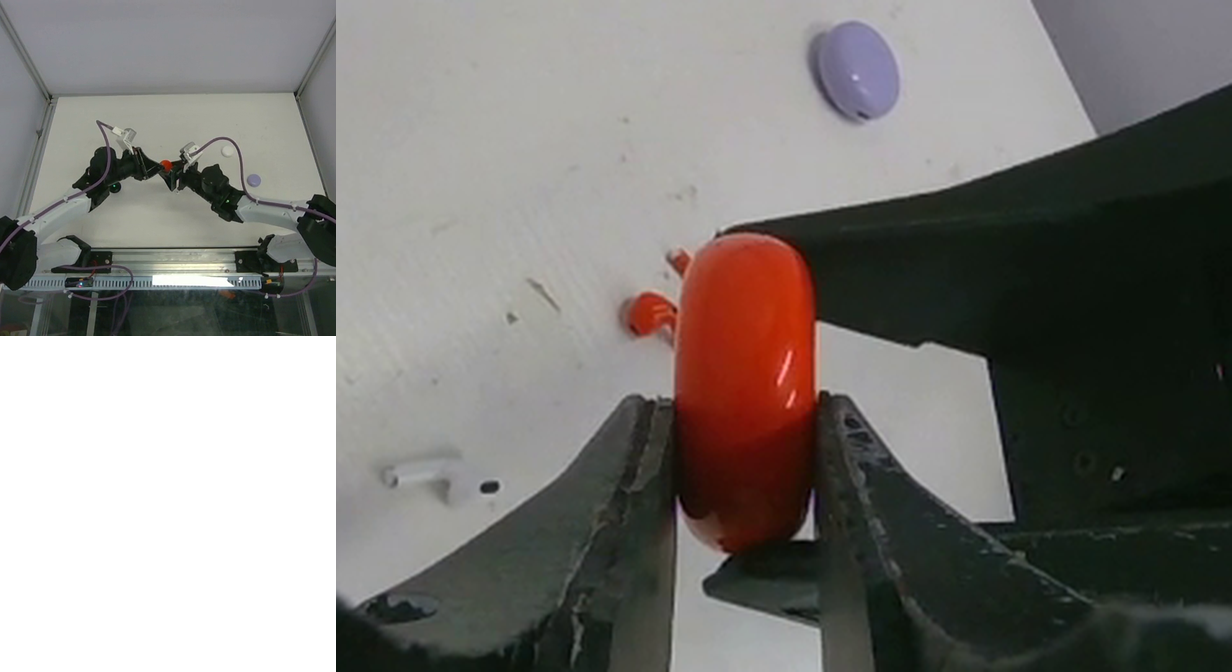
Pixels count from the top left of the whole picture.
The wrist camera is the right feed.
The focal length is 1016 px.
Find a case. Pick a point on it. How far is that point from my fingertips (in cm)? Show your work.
Where the fingertips would meet: pixel (746, 420), depth ≈ 14.9 cm
Case: pixel (744, 350), depth ≈ 13.8 cm
Forward = object depth − fingertip depth = 13.8 − 14.9 = -1.1 cm
Right of the fingertips ≈ 0.0 cm
Down from the fingertips ≈ -1.1 cm
Total distance = √(forward² + right² + down²) = √((-1.1)² + 0.0² + (-1.1)²) = 1.6 cm
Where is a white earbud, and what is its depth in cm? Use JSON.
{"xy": [422, 476], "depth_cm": 29.3}
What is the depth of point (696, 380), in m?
0.138
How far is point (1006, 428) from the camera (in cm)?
21.3
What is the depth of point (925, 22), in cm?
58.1
